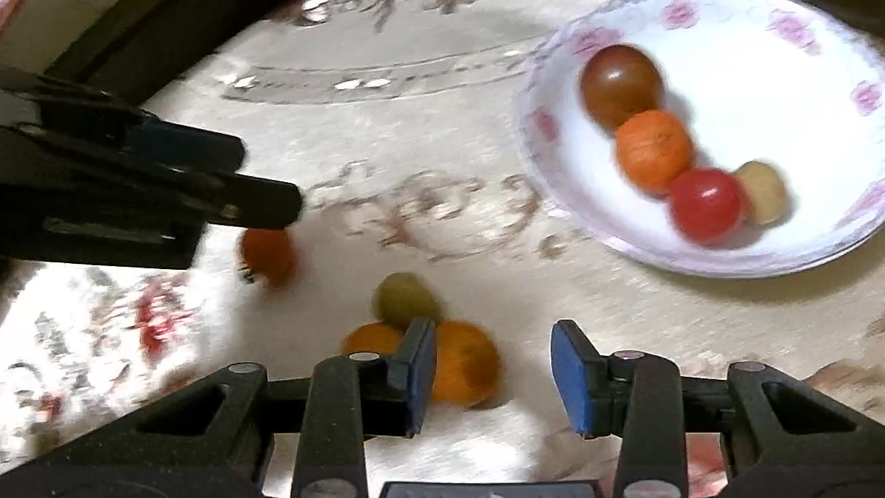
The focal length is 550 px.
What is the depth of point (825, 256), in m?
0.162
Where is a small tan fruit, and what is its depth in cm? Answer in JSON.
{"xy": [764, 189], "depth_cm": 19.1}
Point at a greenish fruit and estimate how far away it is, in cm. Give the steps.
Location: (405, 297)
Edges: (373, 308), (434, 293)
Size in pixels = √((434 - 373)² + (308 - 293)²) = 63 px
True size ≈ 2.5 cm
Distance = focal length × true size / size in pixels = 550 × 2.5 / 63 = 21.8 cm
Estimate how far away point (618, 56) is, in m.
0.229
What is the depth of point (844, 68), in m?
0.225
